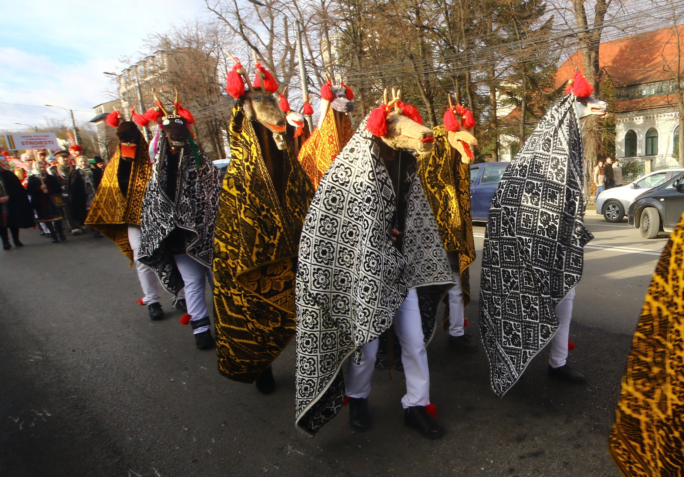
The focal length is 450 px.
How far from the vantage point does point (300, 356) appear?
8.62 feet

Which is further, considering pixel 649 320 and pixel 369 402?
pixel 369 402

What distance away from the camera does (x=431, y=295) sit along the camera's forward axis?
3059mm

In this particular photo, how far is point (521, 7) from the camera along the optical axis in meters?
20.6

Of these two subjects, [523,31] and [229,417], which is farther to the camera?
[523,31]

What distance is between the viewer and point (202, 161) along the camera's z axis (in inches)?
168

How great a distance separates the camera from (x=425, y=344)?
2936mm

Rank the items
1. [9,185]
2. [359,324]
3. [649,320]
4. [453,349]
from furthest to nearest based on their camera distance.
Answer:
[9,185] → [453,349] → [359,324] → [649,320]

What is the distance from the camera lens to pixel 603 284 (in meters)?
5.61

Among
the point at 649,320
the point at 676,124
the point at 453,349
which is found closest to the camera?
the point at 649,320

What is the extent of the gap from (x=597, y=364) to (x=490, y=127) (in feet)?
76.7

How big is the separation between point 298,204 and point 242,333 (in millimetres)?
1016

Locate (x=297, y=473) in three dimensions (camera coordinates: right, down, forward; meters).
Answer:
(-0.25, 1.32, 2.54)

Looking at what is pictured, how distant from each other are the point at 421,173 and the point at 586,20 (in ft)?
56.1

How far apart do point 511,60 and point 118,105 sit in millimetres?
31965

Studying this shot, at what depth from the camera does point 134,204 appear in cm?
521

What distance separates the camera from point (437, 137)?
391 centimetres

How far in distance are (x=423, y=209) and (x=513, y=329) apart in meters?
1.02

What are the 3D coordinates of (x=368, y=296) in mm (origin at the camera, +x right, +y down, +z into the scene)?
(145, 313, 2453)

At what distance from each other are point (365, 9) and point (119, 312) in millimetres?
20592

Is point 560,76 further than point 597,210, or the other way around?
point 560,76

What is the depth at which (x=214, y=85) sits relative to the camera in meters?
30.4

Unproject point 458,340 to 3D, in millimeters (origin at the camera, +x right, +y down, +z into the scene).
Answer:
(1029, 899, 3965)
